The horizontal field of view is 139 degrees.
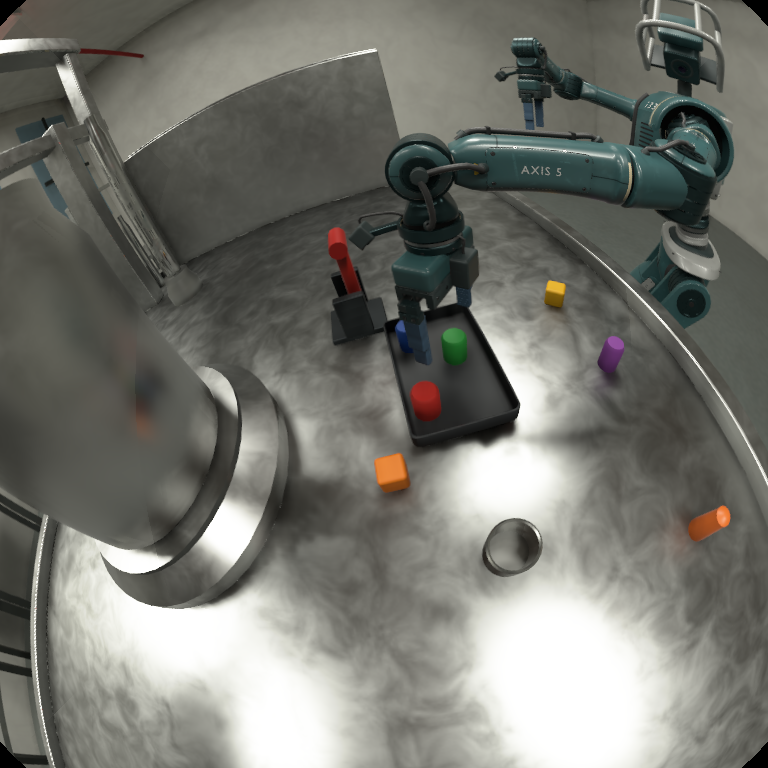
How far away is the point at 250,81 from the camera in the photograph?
8.762 ft

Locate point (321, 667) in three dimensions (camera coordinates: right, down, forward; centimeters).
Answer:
(-6.7, 30.3, 23.7)

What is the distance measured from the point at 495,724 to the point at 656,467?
0.344 m

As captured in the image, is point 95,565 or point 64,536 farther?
point 64,536

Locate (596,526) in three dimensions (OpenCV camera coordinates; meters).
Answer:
(0.233, 0.156, 0.268)

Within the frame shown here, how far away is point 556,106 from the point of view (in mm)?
3296

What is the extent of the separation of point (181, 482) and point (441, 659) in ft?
1.105

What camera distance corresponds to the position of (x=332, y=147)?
0.906 m

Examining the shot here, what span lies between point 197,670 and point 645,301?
2.852 ft

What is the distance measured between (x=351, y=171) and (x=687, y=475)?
50.03 inches

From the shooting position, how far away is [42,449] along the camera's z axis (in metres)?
0.152

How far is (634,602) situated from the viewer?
7.91 inches

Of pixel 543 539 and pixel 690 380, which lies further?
pixel 690 380

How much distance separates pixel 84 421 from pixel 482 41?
584.5 cm

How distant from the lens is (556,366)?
0.408 metres

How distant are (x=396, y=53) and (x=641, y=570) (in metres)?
5.423

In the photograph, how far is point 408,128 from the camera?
12.010ft

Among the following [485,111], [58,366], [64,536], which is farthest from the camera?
[485,111]

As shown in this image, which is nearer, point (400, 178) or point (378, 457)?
point (400, 178)

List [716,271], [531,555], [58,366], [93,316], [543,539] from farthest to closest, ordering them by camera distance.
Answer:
[716,271] > [543,539] > [531,555] > [93,316] > [58,366]

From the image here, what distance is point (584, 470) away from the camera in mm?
311

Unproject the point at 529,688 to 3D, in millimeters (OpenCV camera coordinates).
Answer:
(142, 298, 182)

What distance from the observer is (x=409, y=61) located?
2.801 meters
